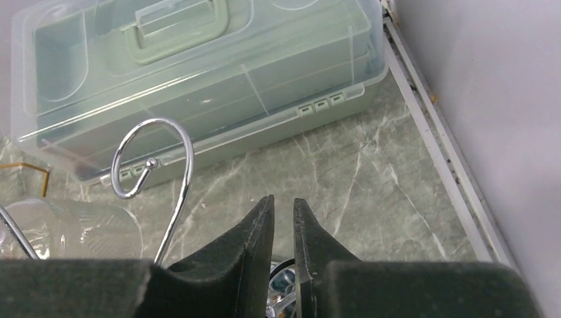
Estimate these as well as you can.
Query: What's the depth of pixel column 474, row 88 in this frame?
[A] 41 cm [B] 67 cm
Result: A
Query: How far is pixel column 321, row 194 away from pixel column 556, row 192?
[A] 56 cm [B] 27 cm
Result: B
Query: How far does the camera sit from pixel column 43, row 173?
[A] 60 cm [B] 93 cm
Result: A
